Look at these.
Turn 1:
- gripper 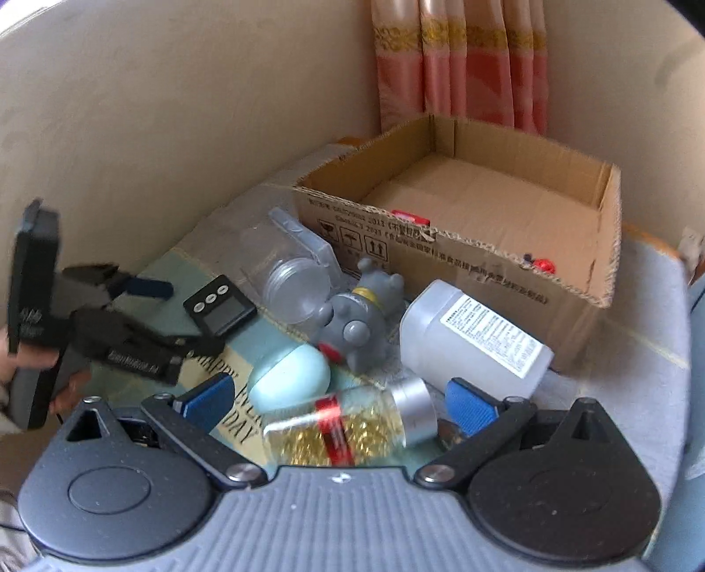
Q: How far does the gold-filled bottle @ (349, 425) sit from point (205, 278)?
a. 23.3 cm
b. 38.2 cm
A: a
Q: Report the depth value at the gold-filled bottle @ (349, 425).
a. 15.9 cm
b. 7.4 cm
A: a
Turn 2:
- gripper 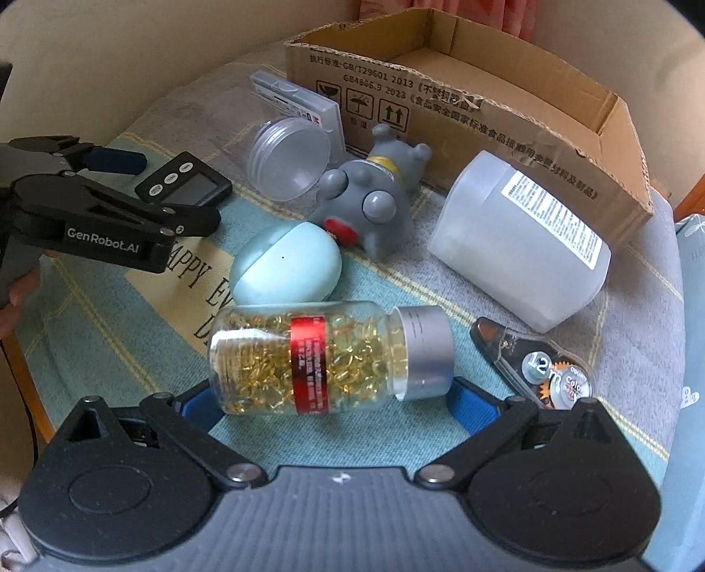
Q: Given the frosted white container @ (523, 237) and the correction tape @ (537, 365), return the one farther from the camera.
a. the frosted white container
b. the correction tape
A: b
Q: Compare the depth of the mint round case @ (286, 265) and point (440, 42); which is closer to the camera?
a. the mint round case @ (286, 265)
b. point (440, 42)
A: a
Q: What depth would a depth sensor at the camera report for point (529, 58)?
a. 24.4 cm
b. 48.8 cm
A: a
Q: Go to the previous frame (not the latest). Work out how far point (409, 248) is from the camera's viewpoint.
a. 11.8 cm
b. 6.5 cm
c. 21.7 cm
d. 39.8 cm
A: c
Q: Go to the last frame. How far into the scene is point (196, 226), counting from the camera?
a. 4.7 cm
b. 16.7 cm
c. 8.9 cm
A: b
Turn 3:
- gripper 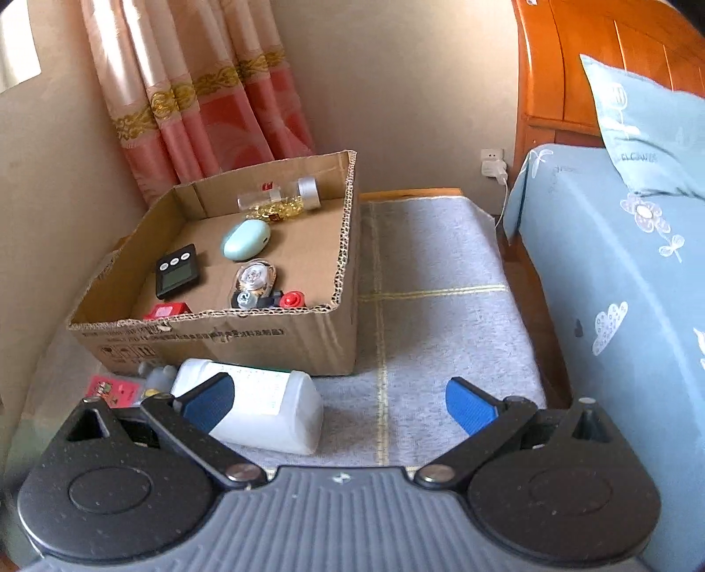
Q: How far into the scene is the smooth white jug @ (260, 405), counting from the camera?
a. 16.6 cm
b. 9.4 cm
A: a
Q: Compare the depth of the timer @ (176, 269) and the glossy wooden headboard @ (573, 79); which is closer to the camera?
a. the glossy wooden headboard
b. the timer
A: b
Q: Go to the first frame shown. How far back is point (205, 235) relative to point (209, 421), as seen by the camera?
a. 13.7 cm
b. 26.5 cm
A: b
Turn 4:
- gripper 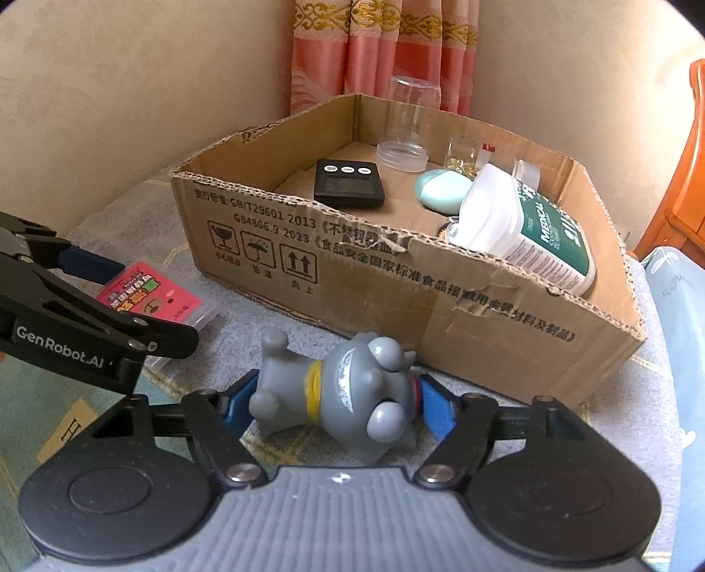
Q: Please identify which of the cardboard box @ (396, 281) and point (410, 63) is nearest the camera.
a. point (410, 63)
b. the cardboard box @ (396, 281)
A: b
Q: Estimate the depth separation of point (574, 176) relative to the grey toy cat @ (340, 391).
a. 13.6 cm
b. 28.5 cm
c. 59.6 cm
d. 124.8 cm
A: a
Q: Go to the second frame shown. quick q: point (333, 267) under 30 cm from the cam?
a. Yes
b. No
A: a
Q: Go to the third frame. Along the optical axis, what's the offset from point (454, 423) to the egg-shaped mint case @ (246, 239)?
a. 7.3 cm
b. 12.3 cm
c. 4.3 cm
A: b
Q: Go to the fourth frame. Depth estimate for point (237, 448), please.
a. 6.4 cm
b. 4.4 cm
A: a
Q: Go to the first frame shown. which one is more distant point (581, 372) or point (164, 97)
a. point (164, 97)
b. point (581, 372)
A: a
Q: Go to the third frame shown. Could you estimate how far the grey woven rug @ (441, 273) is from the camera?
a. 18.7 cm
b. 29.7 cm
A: b
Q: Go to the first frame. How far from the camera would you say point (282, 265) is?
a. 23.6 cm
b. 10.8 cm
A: a
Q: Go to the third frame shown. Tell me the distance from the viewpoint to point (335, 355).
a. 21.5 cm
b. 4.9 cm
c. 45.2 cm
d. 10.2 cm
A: a
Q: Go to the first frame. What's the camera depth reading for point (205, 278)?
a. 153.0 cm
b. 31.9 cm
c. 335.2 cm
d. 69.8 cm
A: b
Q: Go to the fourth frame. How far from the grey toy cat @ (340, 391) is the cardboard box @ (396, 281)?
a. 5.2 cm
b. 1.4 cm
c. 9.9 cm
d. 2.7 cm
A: a
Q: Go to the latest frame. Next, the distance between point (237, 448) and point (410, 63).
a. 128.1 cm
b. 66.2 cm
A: b
